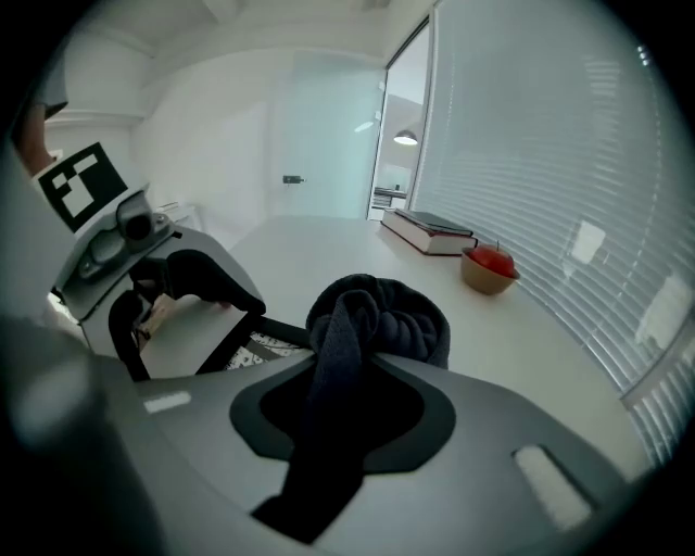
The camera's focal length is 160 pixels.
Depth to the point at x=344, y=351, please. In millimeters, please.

The point at x=344, y=351 lies at roughly 87mm from the camera.

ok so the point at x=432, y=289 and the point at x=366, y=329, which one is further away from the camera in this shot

Of the point at x=432, y=289 and the point at x=366, y=329, the one sitting further away is the point at x=432, y=289.

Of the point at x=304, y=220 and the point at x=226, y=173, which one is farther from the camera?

Given the point at x=226, y=173 and the point at x=304, y=220, the farther one from the lens is the point at x=226, y=173.

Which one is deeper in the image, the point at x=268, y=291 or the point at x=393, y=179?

Measured from the camera, the farther of the point at x=393, y=179 and the point at x=268, y=291 is the point at x=393, y=179.

